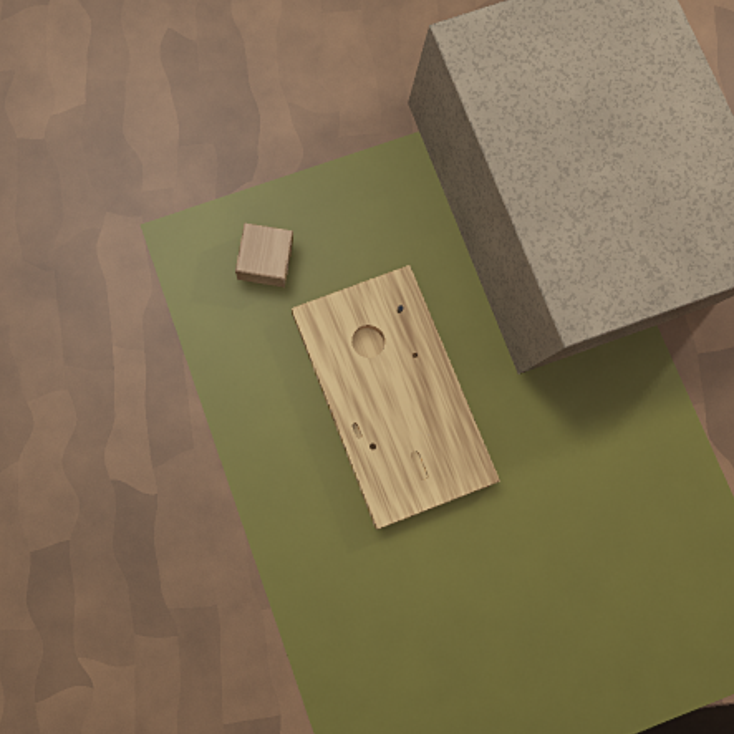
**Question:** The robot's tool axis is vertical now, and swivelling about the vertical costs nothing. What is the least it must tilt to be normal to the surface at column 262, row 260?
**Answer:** About 0°

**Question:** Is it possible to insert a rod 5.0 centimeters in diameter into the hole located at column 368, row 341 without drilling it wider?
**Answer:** No

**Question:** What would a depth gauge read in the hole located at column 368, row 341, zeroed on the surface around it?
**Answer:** About 1.0 centimeters

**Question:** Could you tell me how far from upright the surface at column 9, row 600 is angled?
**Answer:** About 90°

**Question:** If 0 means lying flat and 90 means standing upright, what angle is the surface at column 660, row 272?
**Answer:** About 0°

